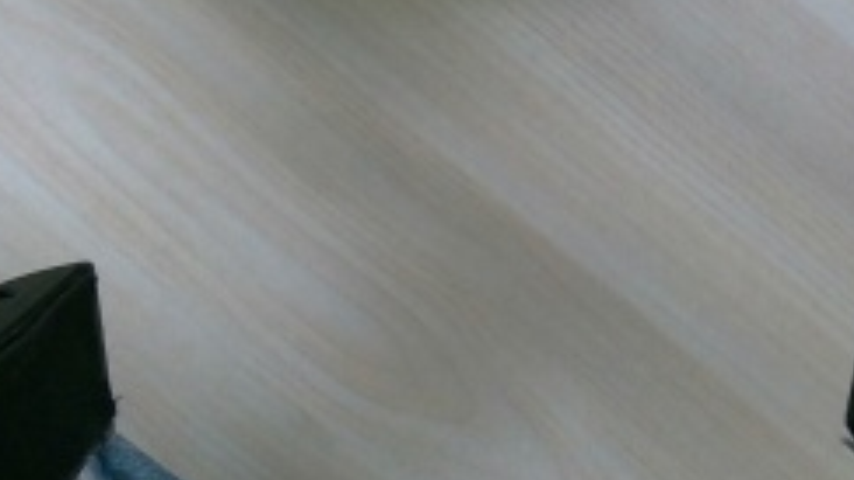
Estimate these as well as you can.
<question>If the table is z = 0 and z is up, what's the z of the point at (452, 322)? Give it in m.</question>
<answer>0.000</answer>
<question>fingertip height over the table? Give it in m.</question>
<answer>0.075</answer>
